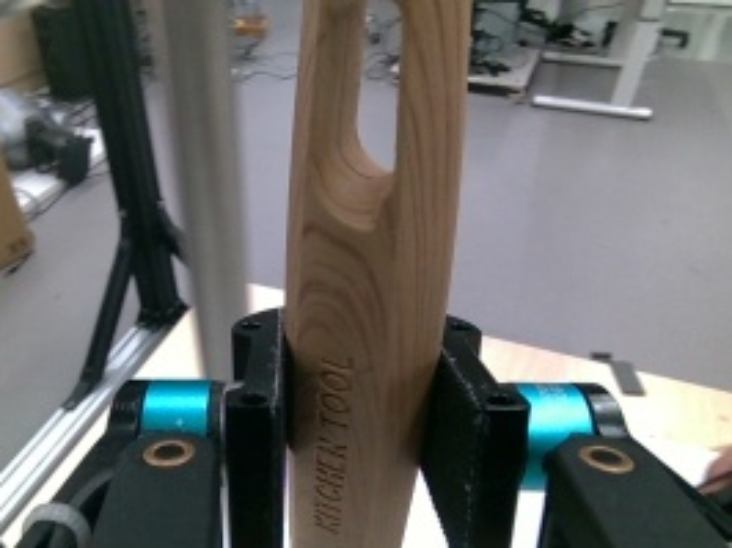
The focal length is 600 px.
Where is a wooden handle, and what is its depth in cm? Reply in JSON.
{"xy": [375, 216], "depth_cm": 8.2}
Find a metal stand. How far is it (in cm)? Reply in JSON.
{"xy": [637, 34], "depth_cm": 247.5}
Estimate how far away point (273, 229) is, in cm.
194.1
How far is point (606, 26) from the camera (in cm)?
346.1
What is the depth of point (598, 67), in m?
3.11
